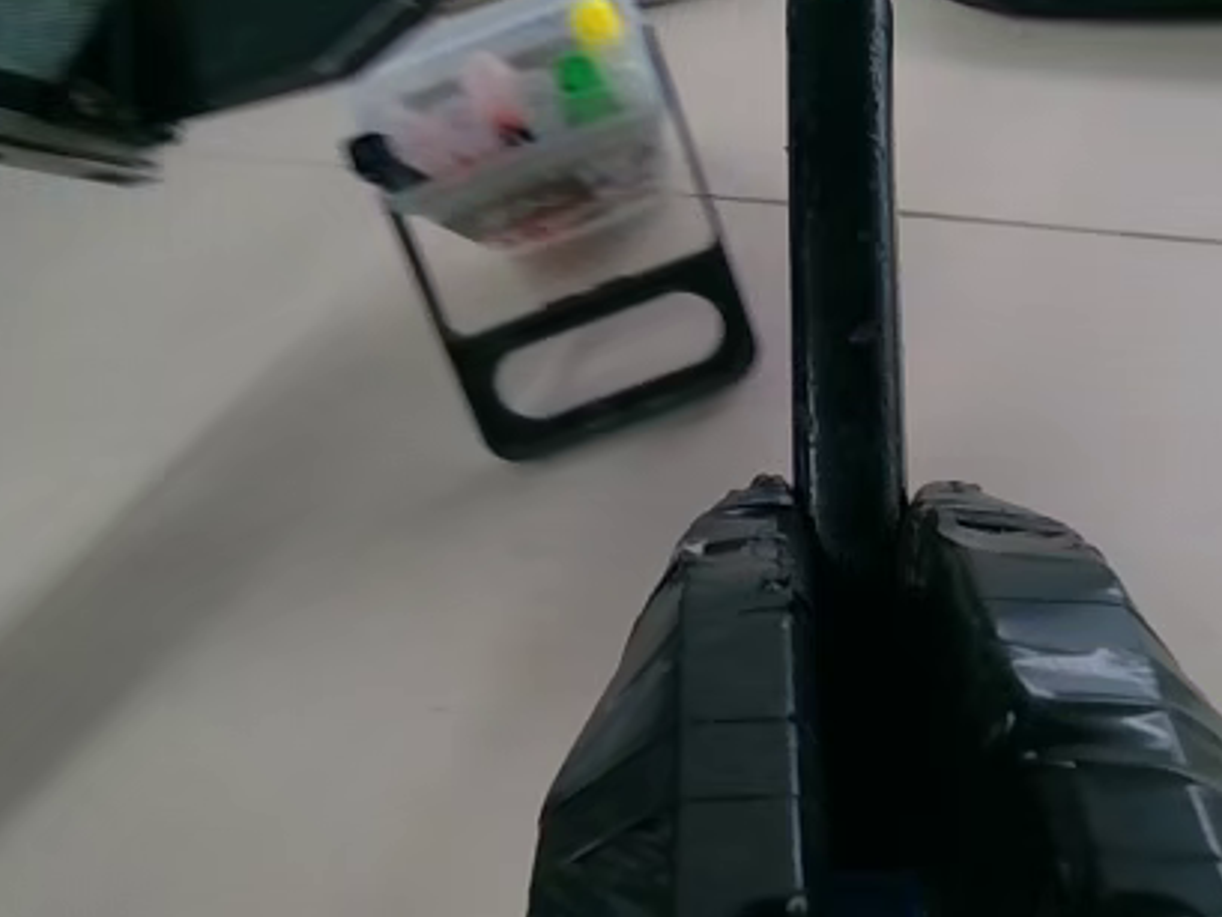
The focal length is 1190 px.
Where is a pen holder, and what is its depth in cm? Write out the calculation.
Pixel: (530, 150)
Opposite edges: (471, 15), (625, 423)
Span in the image = √((625 - 471)² + (423 - 15)²) = 436 px
True span ≈ 10.1 cm
Depth = focal length · true span / span in the image = 1190 · 10.1 / 436 = 27.6 cm
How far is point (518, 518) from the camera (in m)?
0.284
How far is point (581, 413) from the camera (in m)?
0.294
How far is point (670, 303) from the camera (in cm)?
32.2
